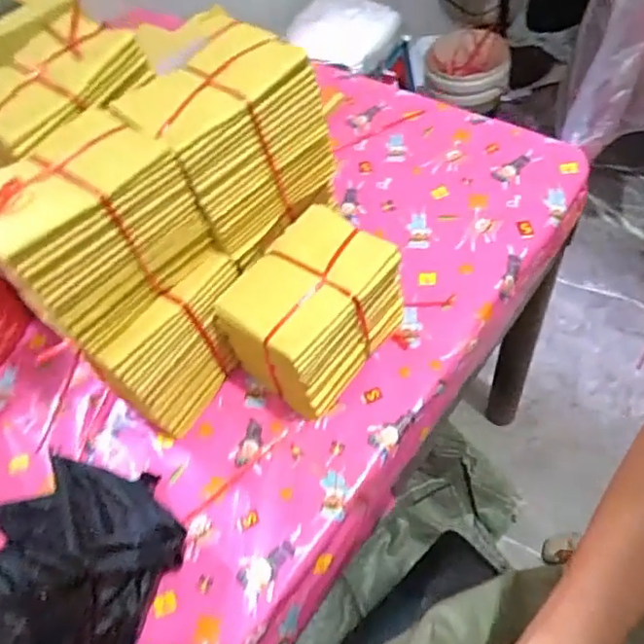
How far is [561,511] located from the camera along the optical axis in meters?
1.243

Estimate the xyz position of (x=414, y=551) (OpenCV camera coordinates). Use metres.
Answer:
(0.199, 0.491, 1.228)

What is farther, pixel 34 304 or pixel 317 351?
pixel 317 351

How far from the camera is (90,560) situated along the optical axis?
0.488 m

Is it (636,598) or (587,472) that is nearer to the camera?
(636,598)

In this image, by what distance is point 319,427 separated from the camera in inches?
24.59

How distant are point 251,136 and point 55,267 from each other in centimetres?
21.3

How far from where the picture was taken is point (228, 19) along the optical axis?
965 millimetres

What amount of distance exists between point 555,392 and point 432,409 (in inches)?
34.21

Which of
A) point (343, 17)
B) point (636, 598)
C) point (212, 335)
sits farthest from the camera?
point (343, 17)

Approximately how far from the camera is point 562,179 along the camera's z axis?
2.485 ft

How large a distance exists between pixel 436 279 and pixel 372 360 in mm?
136

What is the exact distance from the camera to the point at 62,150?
1.703 ft

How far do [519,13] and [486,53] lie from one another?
224 mm

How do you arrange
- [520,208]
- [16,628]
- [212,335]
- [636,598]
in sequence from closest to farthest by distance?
[636,598] < [16,628] < [212,335] < [520,208]

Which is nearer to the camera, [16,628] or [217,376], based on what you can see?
[16,628]

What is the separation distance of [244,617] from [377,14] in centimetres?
140.9

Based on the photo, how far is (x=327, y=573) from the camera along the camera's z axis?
0.591 metres

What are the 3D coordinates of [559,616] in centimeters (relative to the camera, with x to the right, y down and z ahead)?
(15.7, 19.5, 37.9)

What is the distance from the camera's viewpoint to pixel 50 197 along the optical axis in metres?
0.469

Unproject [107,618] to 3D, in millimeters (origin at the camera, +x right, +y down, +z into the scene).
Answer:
(-181, 249, 482)

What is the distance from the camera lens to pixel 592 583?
1.221 ft

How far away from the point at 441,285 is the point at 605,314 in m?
0.947
